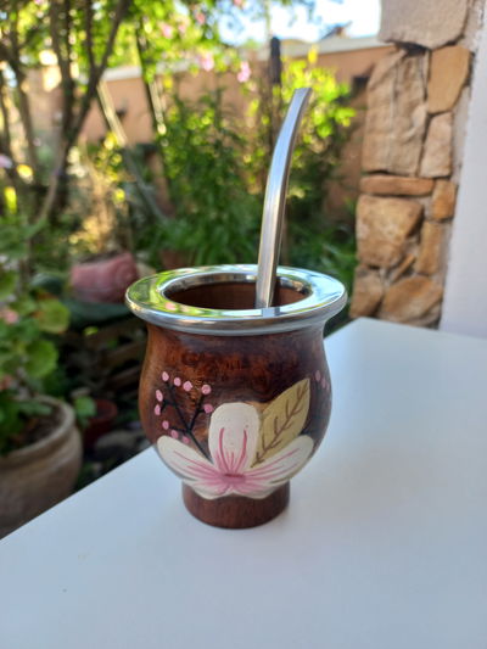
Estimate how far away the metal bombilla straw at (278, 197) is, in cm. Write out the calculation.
Edge pixels: (296, 89), (257, 308)
Real span ≈ 10.3 cm
Span in the image = √((296 - 257)² + (308 - 89)²) = 222 px
Focal length ≈ 470 px
Distance = focal length × real span / span in the image = 470 × 10.3 / 222 = 21.8 cm
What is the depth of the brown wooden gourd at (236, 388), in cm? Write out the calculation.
Edge pixels: (236, 280), (236, 529)
Real span ≈ 10.9 cm
Span in the image = 529 - 280 = 249 px
Distance = focal length × real span / span in the image = 470 × 10.9 / 249 = 20.6 cm
